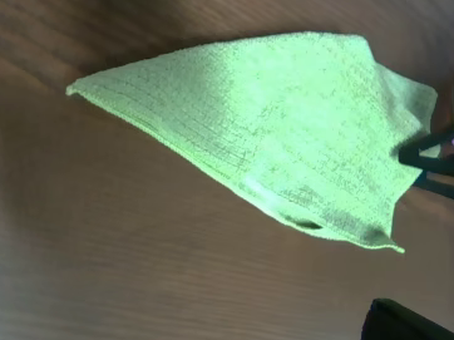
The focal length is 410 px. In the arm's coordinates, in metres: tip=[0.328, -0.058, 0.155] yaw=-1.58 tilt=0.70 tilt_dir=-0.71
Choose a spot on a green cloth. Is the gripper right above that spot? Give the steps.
Green cloth: at (281, 111)
Where the gripper would land: (32, 246)
Error right in the picture ~ 0.183 m
Error up in the picture ~ 0.100 m
Picture right, in the arm's axes = (cos(yaw), sin(yaw)) = (cos(-1.58), sin(-1.58)) = (-0.009, -1.000)
Picture up, in the arm's axes = (-sin(yaw), cos(yaw)) = (1.000, -0.009)
Move = error right * picture right + error up * picture up = 0.183 * (-0.009, -1.000) + 0.100 * (1.000, -0.009) = (0.098, -0.184) m
New position = tip + move = (0.328, -0.058) + (0.098, -0.184) = (0.426, -0.242) m
Length of the move = sqrt(0.098**2 + (-0.184)**2) = 0.208 m
Lined up (within 0.02 m)? 0.208 >= 0.02, so no
